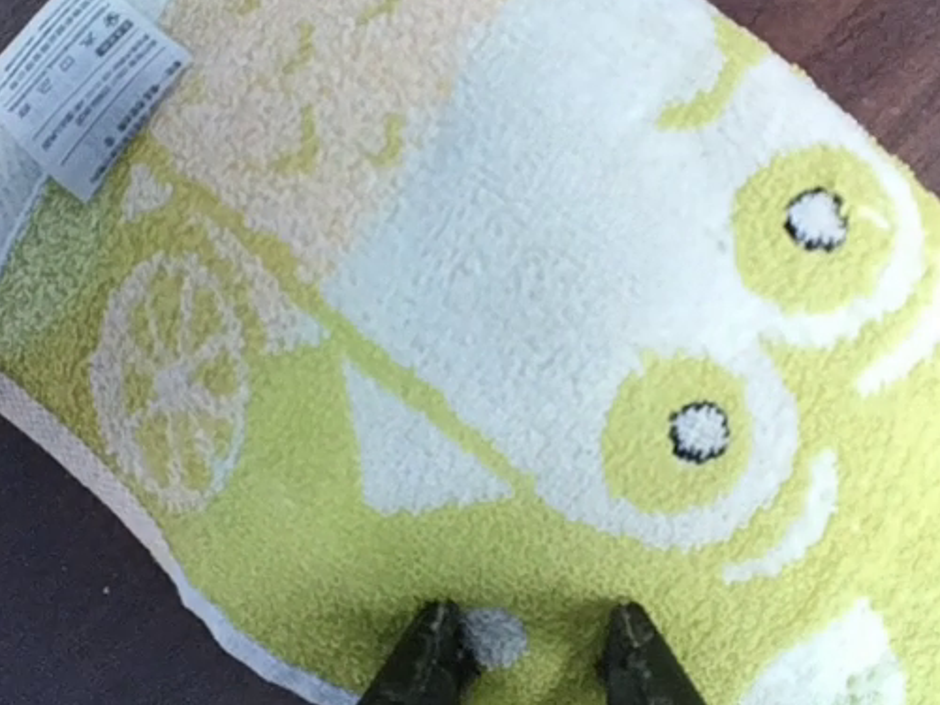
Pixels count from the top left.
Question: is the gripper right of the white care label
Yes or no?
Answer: Yes

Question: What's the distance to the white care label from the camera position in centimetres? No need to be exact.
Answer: Around 8 centimeters

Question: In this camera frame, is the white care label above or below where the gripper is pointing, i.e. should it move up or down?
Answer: Up

